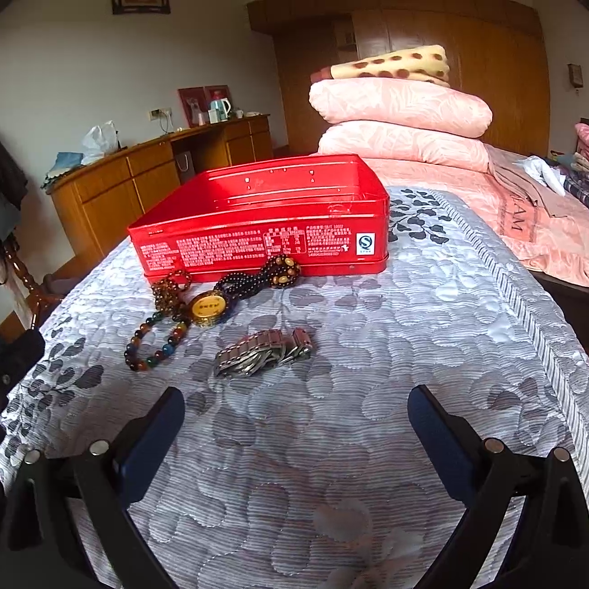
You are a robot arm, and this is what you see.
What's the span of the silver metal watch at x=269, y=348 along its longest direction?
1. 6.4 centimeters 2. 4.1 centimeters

1. 6.4 centimeters

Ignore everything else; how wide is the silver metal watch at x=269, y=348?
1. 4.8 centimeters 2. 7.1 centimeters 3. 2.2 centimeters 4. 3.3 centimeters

3. 2.2 centimeters

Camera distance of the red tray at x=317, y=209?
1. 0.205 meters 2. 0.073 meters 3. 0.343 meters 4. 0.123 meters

1. 0.205 meters

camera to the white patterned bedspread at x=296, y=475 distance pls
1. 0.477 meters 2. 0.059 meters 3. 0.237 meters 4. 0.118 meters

4. 0.118 meters

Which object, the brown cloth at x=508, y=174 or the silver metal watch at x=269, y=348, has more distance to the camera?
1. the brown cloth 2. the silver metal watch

1. the brown cloth

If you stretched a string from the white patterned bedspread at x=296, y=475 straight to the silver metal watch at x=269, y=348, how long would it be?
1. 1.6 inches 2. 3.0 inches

2. 3.0 inches

